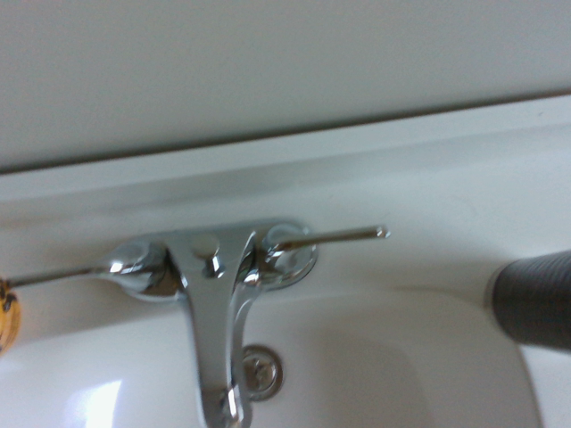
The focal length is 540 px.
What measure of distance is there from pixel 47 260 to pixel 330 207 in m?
0.224

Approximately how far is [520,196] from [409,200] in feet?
0.279

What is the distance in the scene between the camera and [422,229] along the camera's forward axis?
1.375 feet

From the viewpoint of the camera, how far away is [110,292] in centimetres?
41.3

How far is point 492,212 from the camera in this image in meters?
0.420

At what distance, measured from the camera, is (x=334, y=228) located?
1.387ft

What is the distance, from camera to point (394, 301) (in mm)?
412

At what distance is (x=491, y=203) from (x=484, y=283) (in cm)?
6.2

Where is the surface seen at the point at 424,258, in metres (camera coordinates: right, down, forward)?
(0.105, 0.038, 0.416)

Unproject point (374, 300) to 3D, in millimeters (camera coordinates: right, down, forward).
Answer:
(67, 70, 413)

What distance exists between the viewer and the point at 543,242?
41.5cm

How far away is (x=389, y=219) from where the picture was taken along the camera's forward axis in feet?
1.381

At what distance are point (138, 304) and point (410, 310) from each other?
206mm

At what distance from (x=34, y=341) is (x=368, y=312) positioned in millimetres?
251

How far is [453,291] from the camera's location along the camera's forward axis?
41.1 centimetres

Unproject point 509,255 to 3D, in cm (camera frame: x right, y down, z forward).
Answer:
(17.0, 3.6, 41.5)

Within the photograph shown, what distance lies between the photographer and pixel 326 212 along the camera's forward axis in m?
0.423

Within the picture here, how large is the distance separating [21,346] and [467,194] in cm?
35.6
